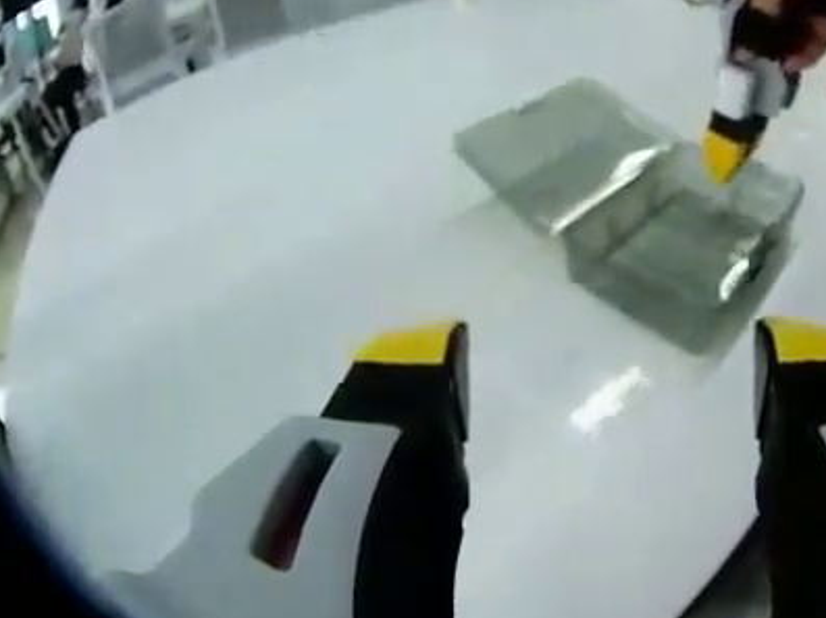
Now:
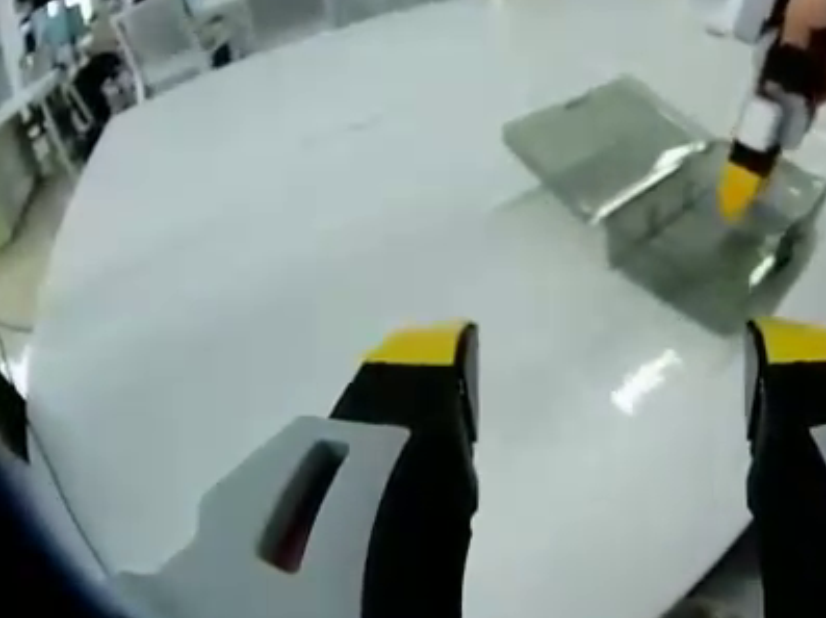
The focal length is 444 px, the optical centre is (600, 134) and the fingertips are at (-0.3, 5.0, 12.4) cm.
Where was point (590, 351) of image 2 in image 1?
[557, 368]
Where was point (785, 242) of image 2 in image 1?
[758, 250]
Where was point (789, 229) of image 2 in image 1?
[762, 236]
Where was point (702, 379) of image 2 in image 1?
[674, 396]
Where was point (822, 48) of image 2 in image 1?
[795, 13]
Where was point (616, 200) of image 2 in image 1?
[576, 211]
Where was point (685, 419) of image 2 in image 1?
[662, 436]
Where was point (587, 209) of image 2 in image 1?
[545, 221]
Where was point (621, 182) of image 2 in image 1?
[579, 191]
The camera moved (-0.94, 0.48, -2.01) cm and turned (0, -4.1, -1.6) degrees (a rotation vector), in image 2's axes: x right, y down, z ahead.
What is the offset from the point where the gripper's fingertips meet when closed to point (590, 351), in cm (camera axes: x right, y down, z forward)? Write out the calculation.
In image 1: (557, 368)
Lens distortion: too large to triangulate
Estimated depth ≈ 26.1 cm
Right of the camera ≈ -0.6 cm
Down from the camera ≈ 14.0 cm
From the fingertips = (right, down, depth) - fingertips = (-0.6, 14.0, 26.1) - (-0.3, 5.0, 12.4) = (-0.3, 9.0, 13.7) cm
If I closed now, would that point be between the fingertips? no
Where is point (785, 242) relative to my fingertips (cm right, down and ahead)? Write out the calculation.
In image 1: (758, 250)
Lens distortion: large, but it mostly cancels out here
With the camera's turn undone = (758, 250) rotated by (0, 4.1, 1.6) degrees = (791, 258)
Disparity in y = 258 - 242 = 16 px
Pixels from centre = 258 - 134 = 124 px
Depth = (focal length · move down - pixels from centre · move ahead) / disparity = (444 · 0.48 - 124 · (-2.01)) / 16 = (213.12 - (-249.24)) / 16 = 462.36 / 16 = 28.9 cm
Right of the camera ≈ 13.2 cm
Down from the camera ≈ 7.7 cm
From the fingertips = (right, down, depth) - fingertips = (13.2, 7.7, 28.9) - (-0.3, 5.0, 12.4) = (13.5, 2.7, 16.5) cm
If I closed now, would that point be between the fingertips? no
